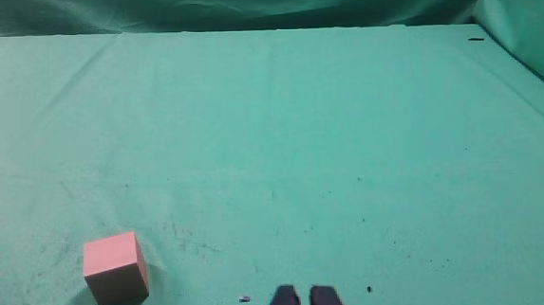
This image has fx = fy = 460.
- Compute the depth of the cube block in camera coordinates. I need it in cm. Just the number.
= 27.4
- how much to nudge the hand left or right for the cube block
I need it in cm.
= left by 10.7
